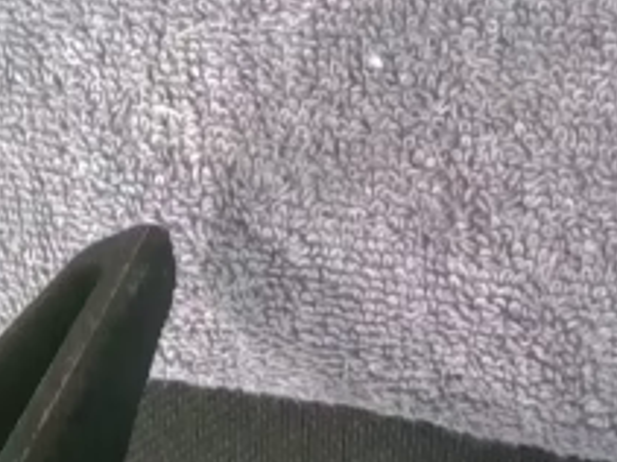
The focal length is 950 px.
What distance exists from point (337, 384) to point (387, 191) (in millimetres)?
35

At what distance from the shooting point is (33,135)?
152 millimetres

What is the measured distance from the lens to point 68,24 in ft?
0.469

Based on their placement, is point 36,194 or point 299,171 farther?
point 36,194

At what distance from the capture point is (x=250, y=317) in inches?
5.86

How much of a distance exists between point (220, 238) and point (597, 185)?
57mm

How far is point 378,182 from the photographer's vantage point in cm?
13.1

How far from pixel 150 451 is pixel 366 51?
0.093 m

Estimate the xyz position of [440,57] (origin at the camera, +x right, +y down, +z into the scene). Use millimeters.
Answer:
(17, -22, 122)

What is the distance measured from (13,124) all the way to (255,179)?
4.0 cm

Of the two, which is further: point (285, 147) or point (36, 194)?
point (36, 194)

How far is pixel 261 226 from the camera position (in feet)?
0.463

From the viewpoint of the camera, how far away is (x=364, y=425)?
0.158 m

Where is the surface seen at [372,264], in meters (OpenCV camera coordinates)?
(0.009, 0.005, 0.136)

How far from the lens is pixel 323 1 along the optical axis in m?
0.126

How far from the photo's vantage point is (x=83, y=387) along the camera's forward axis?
0.100 metres

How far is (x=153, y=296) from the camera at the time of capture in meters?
0.123

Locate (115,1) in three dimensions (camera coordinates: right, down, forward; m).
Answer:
(-0.026, -0.031, 0.138)

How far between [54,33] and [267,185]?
1.48 inches

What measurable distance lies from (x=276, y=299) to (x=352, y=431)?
30 mm
